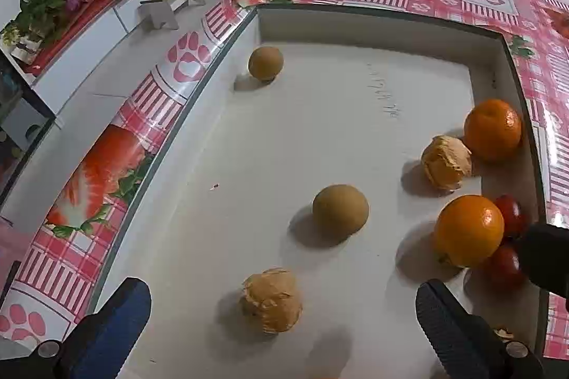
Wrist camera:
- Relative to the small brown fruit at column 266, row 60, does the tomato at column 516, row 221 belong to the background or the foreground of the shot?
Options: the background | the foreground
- the foreground
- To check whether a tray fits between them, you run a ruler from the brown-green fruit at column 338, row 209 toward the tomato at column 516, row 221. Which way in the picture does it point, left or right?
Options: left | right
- right
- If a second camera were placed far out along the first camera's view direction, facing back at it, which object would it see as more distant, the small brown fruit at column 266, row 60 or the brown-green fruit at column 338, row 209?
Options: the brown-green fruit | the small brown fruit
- the brown-green fruit
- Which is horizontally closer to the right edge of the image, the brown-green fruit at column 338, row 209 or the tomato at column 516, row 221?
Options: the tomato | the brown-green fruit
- the tomato
